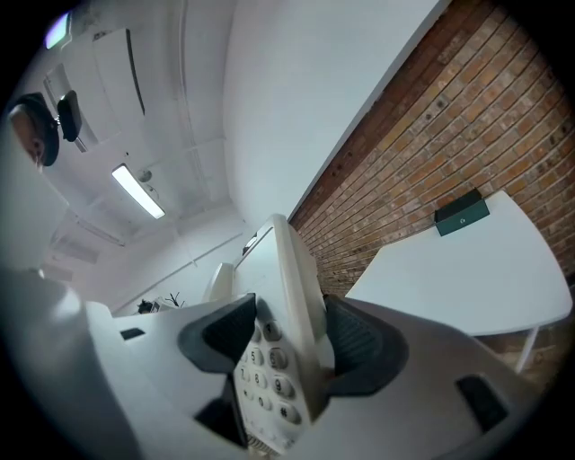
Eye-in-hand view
Query: Is pixel column 415, row 232 at a shallower depth than pixel column 229, row 128?
Result: Yes.
Query: Guess how far pixel column 375, row 306 is from the lens. Measure in centimeters.
Result: 6.4 centimetres.
Query: Figure out the depth difference between pixel column 206, row 212 and the closer pixel column 331, row 299
Measure in centimeters.
Result: 297.8 centimetres.
Query: Say which is nearer to the lens: pixel column 380, row 323 or pixel column 179, row 246.
Result: Pixel column 380, row 323.
